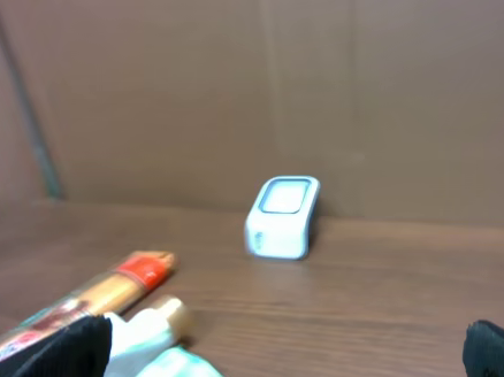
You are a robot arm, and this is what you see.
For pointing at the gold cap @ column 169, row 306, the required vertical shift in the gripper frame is down.
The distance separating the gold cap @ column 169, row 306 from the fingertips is 33 cm.
